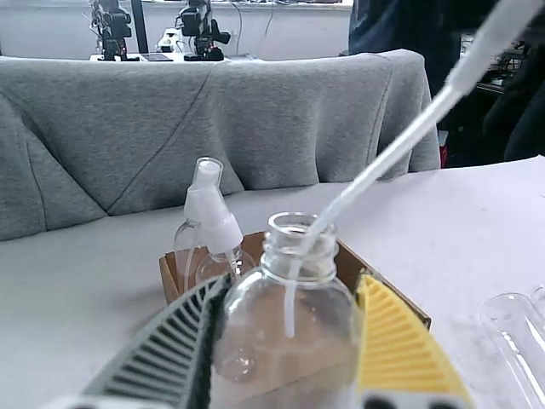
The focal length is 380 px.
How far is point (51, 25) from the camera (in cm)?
204.1
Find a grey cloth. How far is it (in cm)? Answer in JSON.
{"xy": [103, 138], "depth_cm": 41.0}
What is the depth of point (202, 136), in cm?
44.5
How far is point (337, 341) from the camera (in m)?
0.101
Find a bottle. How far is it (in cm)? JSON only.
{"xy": [264, 368], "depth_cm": 10.3}
